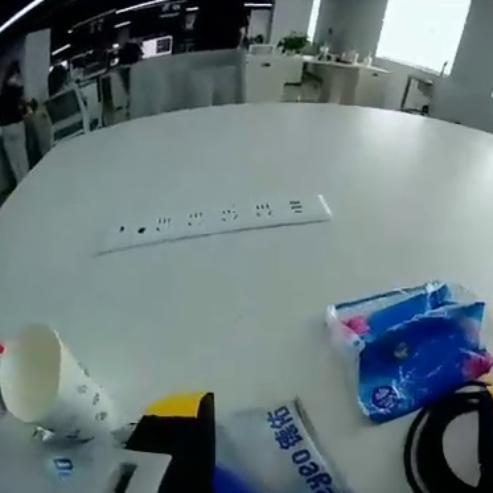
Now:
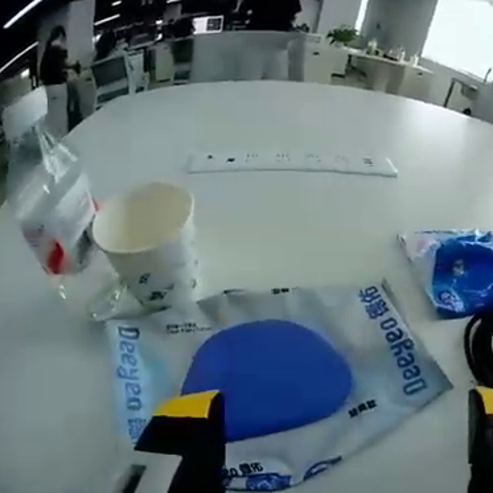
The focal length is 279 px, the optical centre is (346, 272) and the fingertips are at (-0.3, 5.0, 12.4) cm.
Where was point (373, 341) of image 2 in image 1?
[286, 475]
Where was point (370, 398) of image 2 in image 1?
out of view
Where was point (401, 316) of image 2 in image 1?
[316, 445]
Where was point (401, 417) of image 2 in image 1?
out of view
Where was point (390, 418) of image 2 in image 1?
out of view
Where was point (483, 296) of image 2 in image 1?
[433, 379]
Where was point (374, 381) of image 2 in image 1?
out of view
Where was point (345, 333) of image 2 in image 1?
[255, 468]
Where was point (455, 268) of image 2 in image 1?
[396, 353]
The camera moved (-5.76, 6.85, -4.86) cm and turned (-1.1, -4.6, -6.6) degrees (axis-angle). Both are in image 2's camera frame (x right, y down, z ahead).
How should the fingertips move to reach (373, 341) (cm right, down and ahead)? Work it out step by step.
Same point in image 1: (286, 475)
Lens distortion: too large to triangulate
Depth by eye ≈ 18.7 cm
Right of the camera ≈ 1.8 cm
Down from the camera ≈ 4.8 cm
From the fingertips = (right, down, depth) − fingertips = (1.8, 4.8, 18.7) − (-0.3, 5.0, 12.4) = (2.1, -0.2, 6.3) cm
Between the fingers? no
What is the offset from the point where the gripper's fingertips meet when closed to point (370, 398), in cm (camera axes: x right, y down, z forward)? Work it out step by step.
Same point in image 1: out of view, so can't triangulate
Depth by eye ≈ 16.3 cm
Right of the camera ≈ 1.5 cm
Down from the camera ≈ 8.0 cm
From the fingertips = (right, down, depth) − fingertips = (1.5, 8.0, 16.3) − (-0.3, 5.0, 12.4) = (1.8, 3.0, 3.9) cm
Between the fingers? no
